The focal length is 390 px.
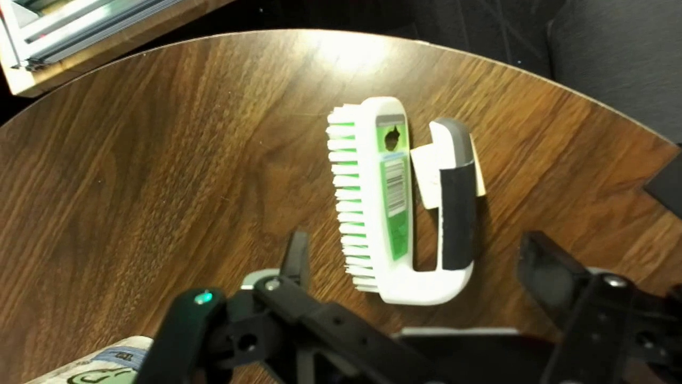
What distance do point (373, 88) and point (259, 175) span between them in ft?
0.283

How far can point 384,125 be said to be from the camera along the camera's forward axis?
0.186 m

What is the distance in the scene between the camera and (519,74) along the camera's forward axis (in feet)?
0.672

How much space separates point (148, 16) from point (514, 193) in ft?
1.712

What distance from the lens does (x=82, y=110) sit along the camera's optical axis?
0.856ft

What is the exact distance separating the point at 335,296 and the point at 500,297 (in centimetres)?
9.5

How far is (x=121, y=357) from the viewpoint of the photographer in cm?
23.8

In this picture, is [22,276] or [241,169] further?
[22,276]

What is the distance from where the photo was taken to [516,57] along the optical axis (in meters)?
1.114

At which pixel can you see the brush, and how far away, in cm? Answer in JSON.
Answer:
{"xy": [393, 213], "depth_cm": 19.5}

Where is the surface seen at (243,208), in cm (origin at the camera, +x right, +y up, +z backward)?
(-6.3, -0.9, -24.5)

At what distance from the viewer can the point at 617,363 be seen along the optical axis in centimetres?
7.6

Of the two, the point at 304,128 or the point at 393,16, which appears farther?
the point at 393,16

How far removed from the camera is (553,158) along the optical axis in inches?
8.14

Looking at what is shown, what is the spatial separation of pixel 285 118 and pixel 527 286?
156 mm

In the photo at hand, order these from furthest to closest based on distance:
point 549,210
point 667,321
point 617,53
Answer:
point 617,53
point 549,210
point 667,321

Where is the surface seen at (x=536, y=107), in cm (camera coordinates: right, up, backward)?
(10.1, 4.6, -20.5)

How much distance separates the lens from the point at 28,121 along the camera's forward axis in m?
0.271
